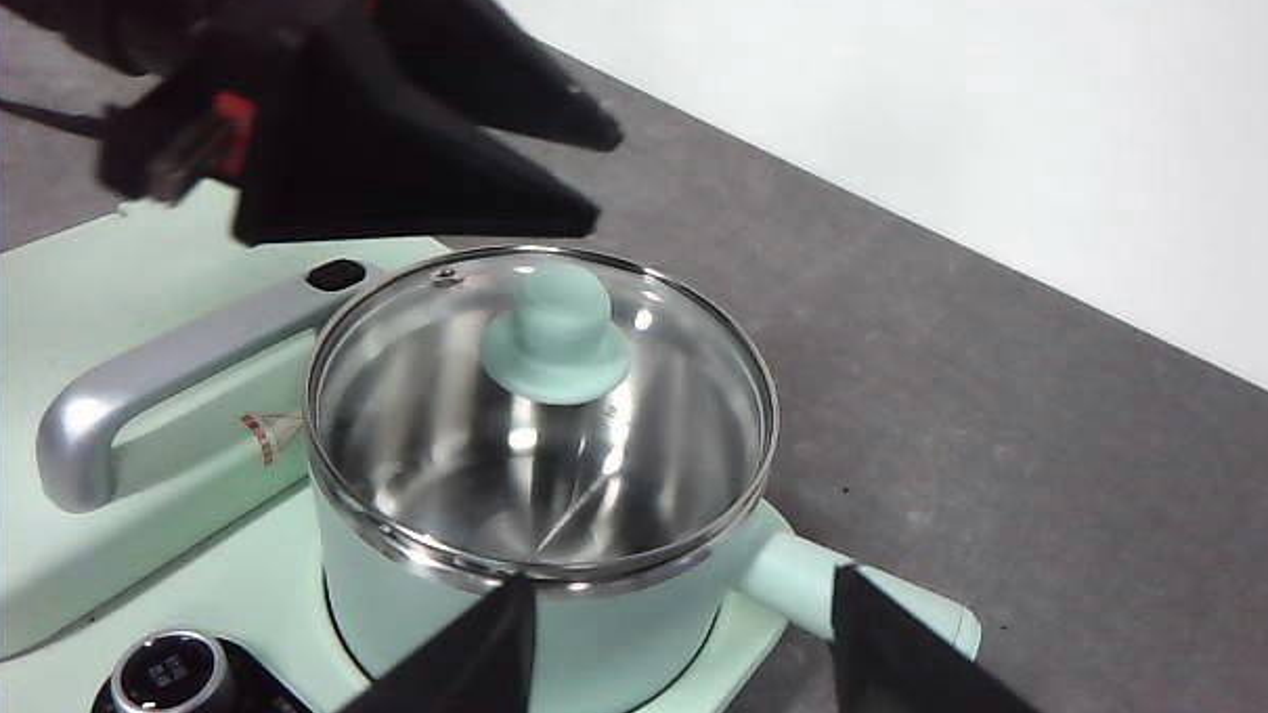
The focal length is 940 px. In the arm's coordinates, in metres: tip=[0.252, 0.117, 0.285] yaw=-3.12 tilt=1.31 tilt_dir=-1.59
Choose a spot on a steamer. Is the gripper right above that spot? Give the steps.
Steamer: pixel (623, 649)
Going straight down, the gripper lands: below the image
Offset right in the image: about 0.003 m
Offset up in the image: about 0.109 m
Image right, in the arm's axes = (cos(yaw), sin(yaw)) = (cos(-3.12), sin(-3.12)) = (-1.000, -0.022)
Image up, in the arm's axes = (-sin(yaw), cos(yaw)) = (0.022, -1.000)
Move = offset right * image right + offset up * image up = 0.003 * (-1.000, -0.022) + 0.109 * (0.022, -1.000) = (-0.001, -0.109) m
Target = tip + move = (0.252, 0.117) + (-0.001, -0.109) = (0.251, 0.008) m
Distance to move = sqrt((-0.001)^2 + (-0.109)^2) = 0.109 m
Lined up (within 0.02 m)? 0.109 >= 0.02, so no
